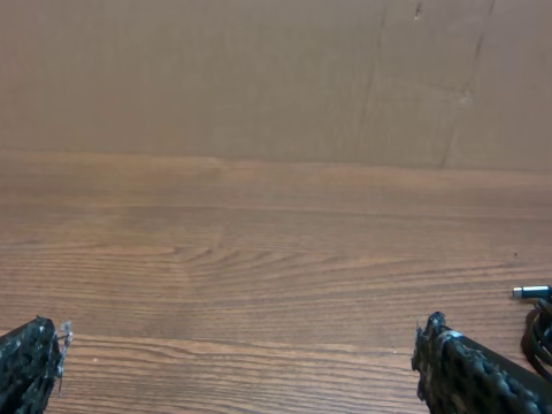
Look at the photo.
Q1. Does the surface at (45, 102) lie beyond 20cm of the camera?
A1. yes

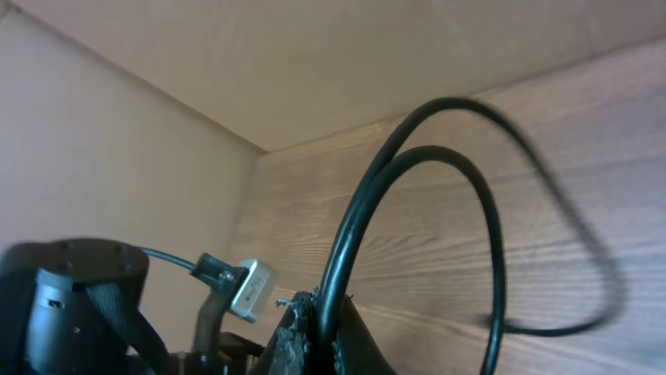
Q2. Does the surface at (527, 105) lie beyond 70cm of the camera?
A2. no

